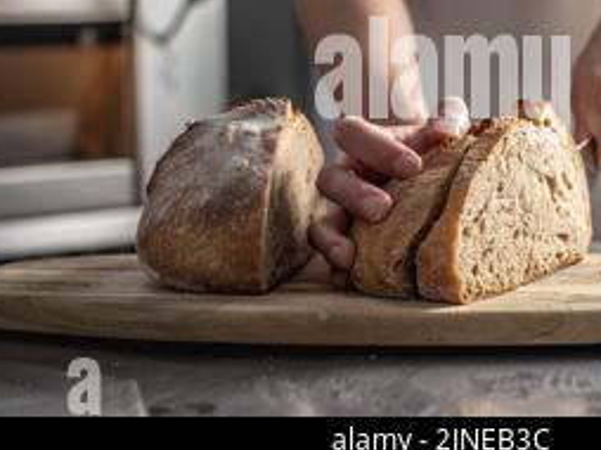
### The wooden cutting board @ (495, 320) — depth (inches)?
46.0in

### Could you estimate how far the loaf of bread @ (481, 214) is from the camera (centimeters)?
123.1cm

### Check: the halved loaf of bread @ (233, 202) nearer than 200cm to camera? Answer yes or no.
yes

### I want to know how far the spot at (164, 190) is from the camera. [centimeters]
124.4cm

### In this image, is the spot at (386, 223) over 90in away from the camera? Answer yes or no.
no

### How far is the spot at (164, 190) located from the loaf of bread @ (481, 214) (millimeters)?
176mm

